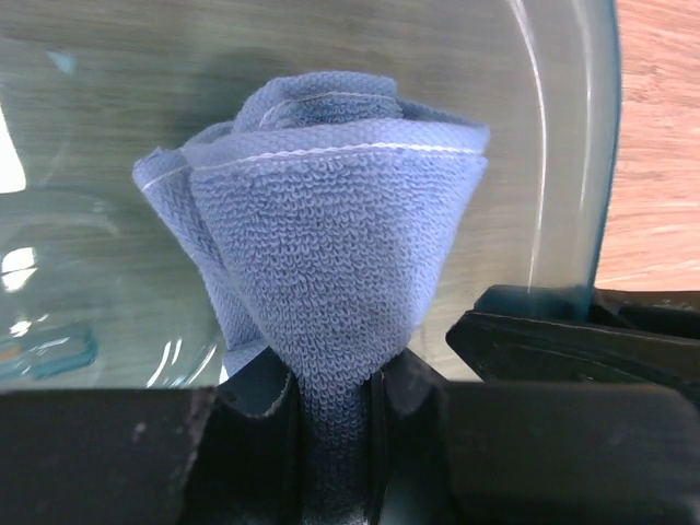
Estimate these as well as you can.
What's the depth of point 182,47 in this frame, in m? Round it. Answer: approximately 0.12 meters
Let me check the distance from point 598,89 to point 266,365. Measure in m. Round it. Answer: approximately 0.19 meters
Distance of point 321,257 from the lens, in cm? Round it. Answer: approximately 8 centimeters
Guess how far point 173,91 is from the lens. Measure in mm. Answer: approximately 125 millimeters
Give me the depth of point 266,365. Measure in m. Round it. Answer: approximately 0.09 meters
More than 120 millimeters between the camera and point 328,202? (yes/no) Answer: no
